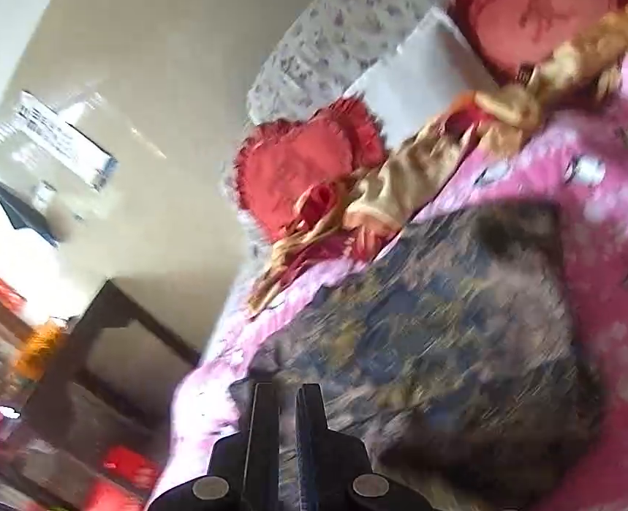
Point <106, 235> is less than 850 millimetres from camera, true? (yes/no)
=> No.
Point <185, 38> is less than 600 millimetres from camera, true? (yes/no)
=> No.
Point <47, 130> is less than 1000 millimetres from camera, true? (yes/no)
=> No.
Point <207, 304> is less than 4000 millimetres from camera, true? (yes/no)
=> Yes.
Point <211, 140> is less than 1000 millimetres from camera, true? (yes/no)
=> No.
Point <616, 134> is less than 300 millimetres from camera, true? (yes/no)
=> No.
